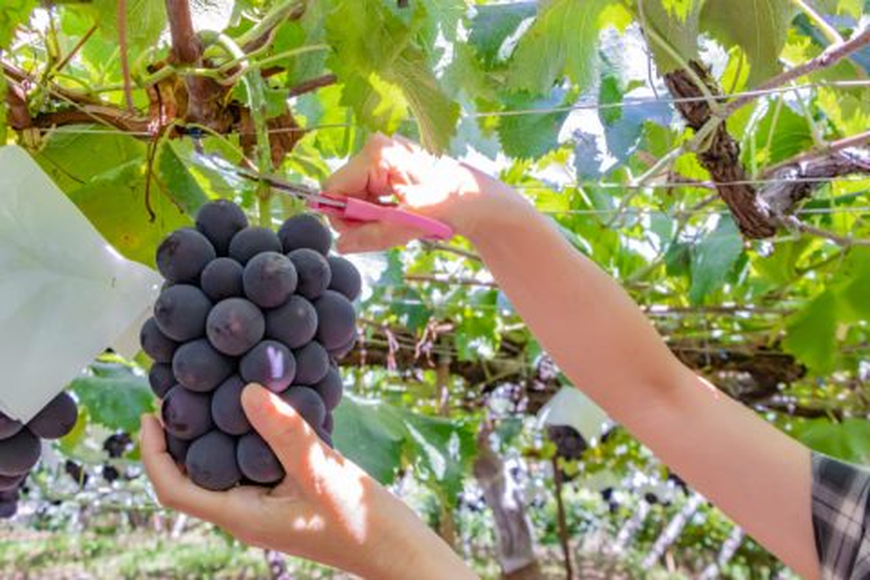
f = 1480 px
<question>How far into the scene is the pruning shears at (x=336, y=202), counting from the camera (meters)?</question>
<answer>The estimated depth of the pruning shears at (x=336, y=202) from the camera is 1.040 m.</answer>
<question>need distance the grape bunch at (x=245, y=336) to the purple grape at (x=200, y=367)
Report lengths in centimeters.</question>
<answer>Straight-line distance, the grape bunch at (x=245, y=336) to the purple grape at (x=200, y=367): 3.4 cm.</answer>
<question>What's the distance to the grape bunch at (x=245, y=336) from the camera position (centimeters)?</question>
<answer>The distance from the camera to the grape bunch at (x=245, y=336) is 92.2 cm.</answer>
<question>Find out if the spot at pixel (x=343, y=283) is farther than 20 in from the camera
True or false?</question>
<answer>True.</answer>
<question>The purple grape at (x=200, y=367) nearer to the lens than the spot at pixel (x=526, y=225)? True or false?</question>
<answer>True.</answer>
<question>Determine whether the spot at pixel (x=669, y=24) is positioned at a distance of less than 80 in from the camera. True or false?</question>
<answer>True.</answer>
